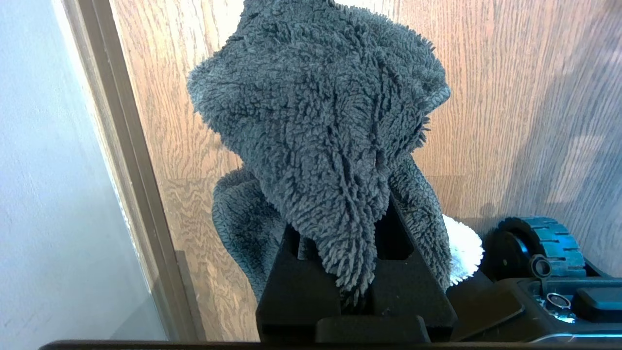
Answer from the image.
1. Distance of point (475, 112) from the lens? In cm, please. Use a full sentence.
Point (475, 112) appears at a camera distance of 46.7 cm.
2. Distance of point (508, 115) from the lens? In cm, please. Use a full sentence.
Point (508, 115) appears at a camera distance of 46.9 cm.
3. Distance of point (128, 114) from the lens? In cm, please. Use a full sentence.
Point (128, 114) appears at a camera distance of 43.9 cm.
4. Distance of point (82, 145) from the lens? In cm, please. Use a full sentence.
Point (82, 145) appears at a camera distance of 37.7 cm.
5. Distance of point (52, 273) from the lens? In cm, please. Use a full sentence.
Point (52, 273) appears at a camera distance of 33.6 cm.
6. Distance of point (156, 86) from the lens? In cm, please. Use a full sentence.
Point (156, 86) appears at a camera distance of 44.7 cm.
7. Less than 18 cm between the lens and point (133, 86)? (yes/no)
No.
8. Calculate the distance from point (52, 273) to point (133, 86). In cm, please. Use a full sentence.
Measured in 3D, the distance from point (52, 273) to point (133, 86) is 25.7 cm.
